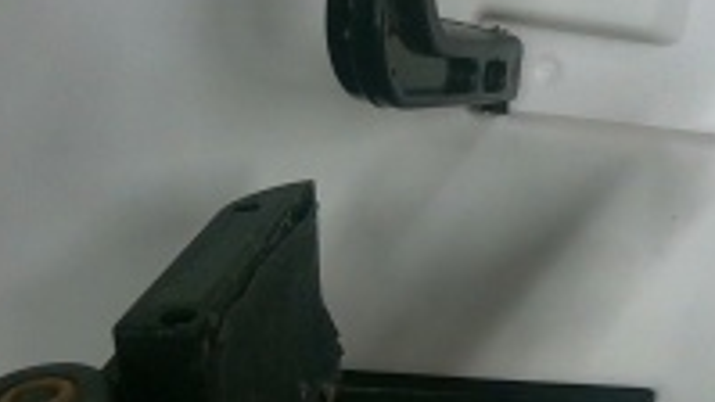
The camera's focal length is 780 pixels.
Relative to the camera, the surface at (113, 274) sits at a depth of 13.0 cm.
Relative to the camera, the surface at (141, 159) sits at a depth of 12.7 cm.
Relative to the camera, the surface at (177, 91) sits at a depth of 12.4 cm.
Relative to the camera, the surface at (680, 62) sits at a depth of 12.2 cm.
